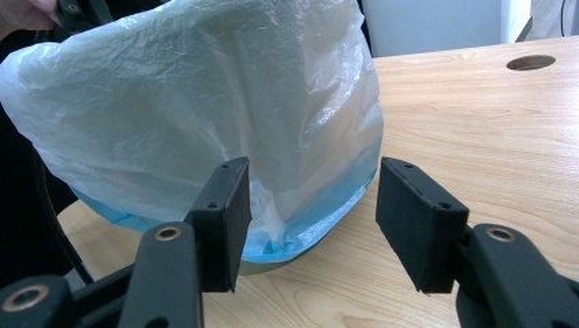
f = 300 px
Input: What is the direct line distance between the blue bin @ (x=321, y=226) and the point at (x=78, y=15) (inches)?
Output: About 10.6 inches.
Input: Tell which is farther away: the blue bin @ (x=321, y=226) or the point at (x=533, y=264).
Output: The blue bin @ (x=321, y=226).
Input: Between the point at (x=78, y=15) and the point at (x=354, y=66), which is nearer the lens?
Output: The point at (x=354, y=66).
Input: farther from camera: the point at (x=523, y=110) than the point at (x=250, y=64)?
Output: Yes.
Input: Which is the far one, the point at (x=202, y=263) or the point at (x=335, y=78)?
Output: The point at (x=335, y=78).
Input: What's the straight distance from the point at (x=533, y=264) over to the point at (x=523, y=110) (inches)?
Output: About 12.9 inches.
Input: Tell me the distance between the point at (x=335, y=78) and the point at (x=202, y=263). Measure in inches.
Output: About 5.6 inches.
